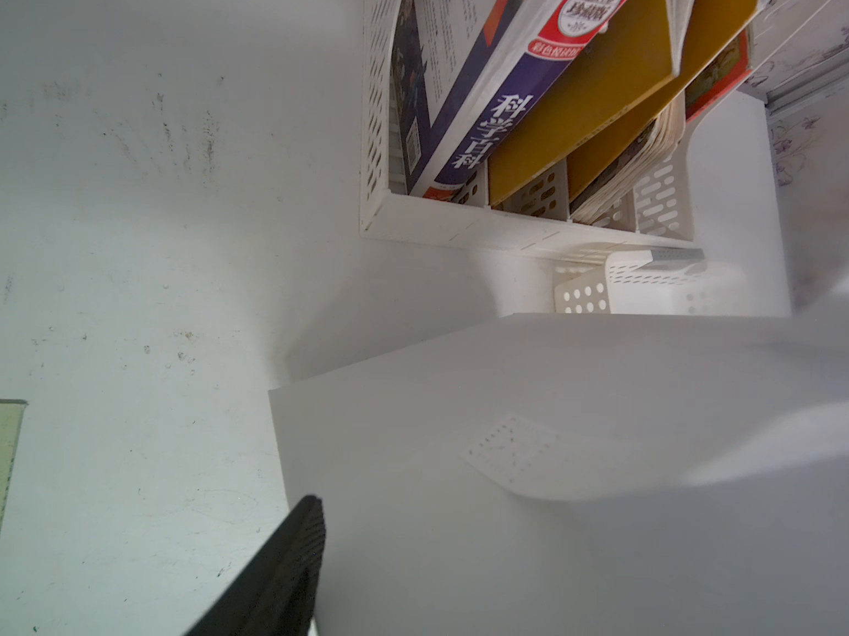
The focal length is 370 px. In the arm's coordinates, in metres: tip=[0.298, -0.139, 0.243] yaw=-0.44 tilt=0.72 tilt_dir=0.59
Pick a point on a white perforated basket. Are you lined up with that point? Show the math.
White perforated basket: pixel (662, 282)
Spot straight below the gripper: (318, 403)
Error right in the picture ~ 0.388 m
Error up in the picture ~ 0.117 m
Picture right, in the arm's axes = (cos(yaw), sin(yaw)) = (cos(-0.44), sin(-0.44)) = (0.905, -0.426)
Picture up, in the arm's axes = (-sin(yaw), cos(yaw)) = (0.426, 0.905)
Move = error right * picture right + error up * picture up = 0.388 * (0.905, -0.426) + 0.117 * (0.426, 0.905) = (0.401, -0.059) m
Target = tip + move = (0.298, -0.139) + (0.401, -0.059) = (0.699, -0.198) m
Distance to move = sqrt(0.401**2 + (-0.059)**2) = 0.405 m
Lined up (within 0.02 m)? 0.405 >= 0.02, so no
